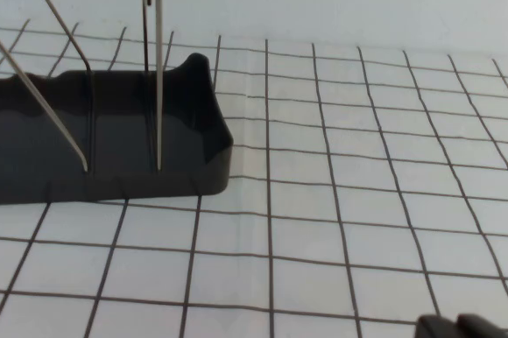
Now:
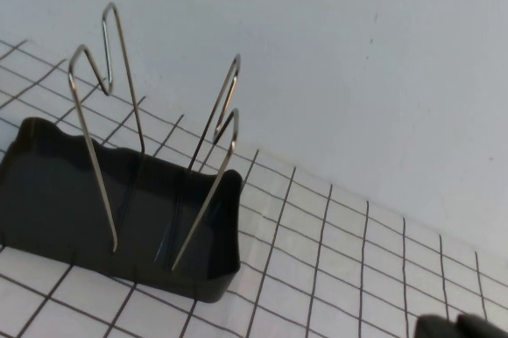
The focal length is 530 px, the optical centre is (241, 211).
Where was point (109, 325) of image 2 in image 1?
[110, 246]
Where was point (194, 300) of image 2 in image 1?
[198, 197]
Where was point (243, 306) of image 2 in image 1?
[254, 186]
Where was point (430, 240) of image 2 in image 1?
[439, 62]
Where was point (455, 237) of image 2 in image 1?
[465, 52]
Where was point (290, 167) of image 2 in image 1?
[261, 41]
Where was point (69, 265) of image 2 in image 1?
[46, 204]
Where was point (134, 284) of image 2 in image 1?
[125, 200]
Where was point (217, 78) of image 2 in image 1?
out of view
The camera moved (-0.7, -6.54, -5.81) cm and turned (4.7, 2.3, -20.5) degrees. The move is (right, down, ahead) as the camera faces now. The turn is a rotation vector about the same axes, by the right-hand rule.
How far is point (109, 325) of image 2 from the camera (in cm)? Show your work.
Same point in image 1: (110, 246)
Lens distortion: small
Without the rotation = (110, 246) rotated by (-4.7, -2.3, 20.5) degrees = (75, 237)
Disparity in y = 237 − 325 = -88 px
Pixels from centre = 237 − 211 = 26 px
Depth = (focal length × move down − pixels from centre × move ahead) / disparity = (530 × (-6.54) − 26 × (-5.81)) / (-88) = (-3466.2 − (-151.06)) / (-88) = -3315.14 / (-88) = 37.7 cm
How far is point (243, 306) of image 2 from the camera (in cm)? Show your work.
Same point in image 1: (254, 186)
Lens distortion: small
Without the rotation = (254, 186) rotated by (-4.7, -2.3, 20.5) degrees = (233, 231)
Disparity in y = 231 − 306 = -75 px
Pixels from centre = 231 − 211 = 20 px
Depth = (focal length × move down − pixels from centre × move ahead) / disparity = (530 × (-6.54) − 20 × (-5.81)) / (-75) = (-3466.2 − (-116.2)) / (-75) = -3350 / (-75) = 44.7 cm
